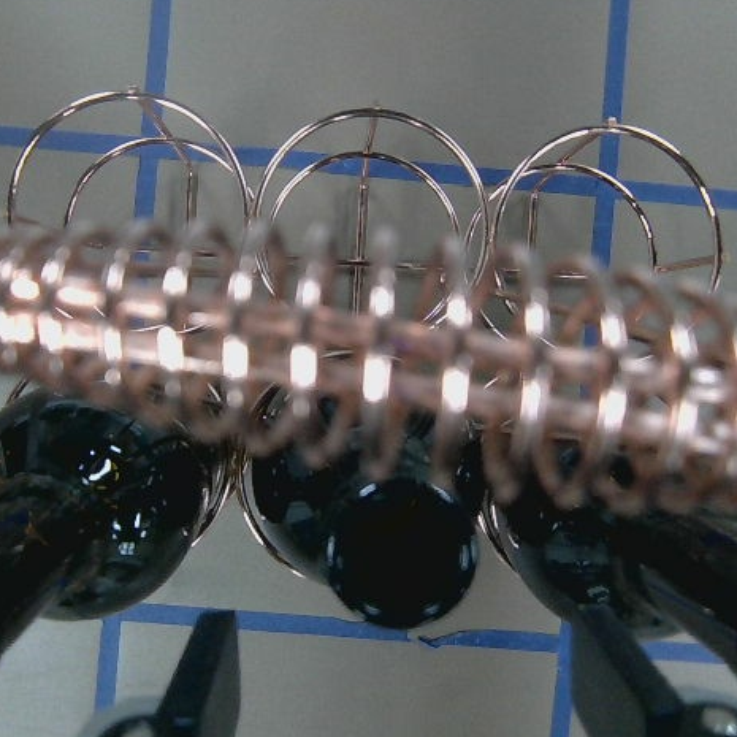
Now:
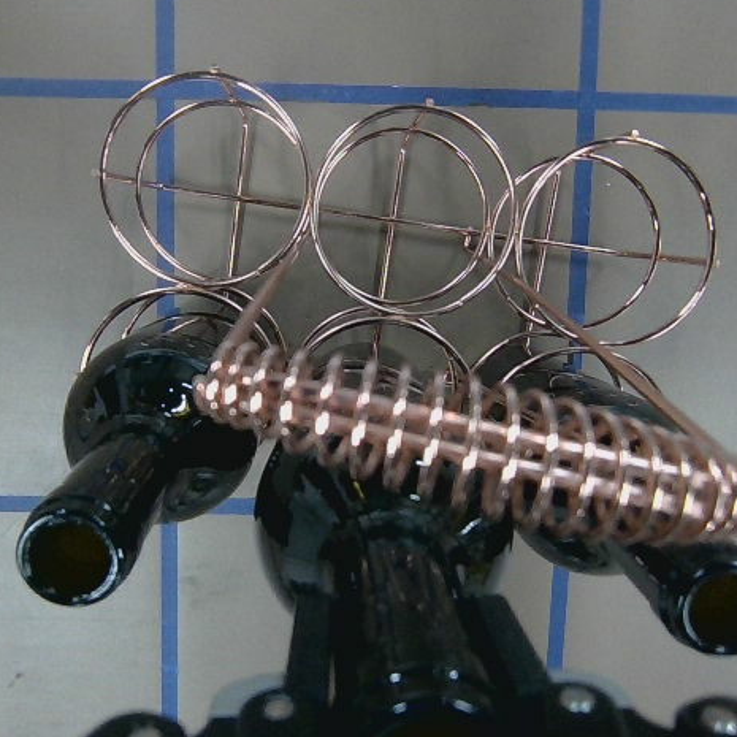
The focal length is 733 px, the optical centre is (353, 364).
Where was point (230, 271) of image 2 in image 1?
hidden
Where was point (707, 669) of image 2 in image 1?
out of view
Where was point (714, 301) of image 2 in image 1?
hidden
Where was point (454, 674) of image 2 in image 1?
on the gripper
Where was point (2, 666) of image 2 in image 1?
out of view
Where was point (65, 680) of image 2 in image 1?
out of view
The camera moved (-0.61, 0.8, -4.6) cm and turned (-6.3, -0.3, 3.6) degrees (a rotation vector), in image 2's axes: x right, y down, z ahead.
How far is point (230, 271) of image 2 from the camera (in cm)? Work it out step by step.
In image 1: hidden, so can't triangulate
Depth by eye ~ 41.7 cm
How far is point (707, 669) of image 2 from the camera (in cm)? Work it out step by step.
In image 1: out of view, so can't triangulate
Depth by eye ~ 45.7 cm
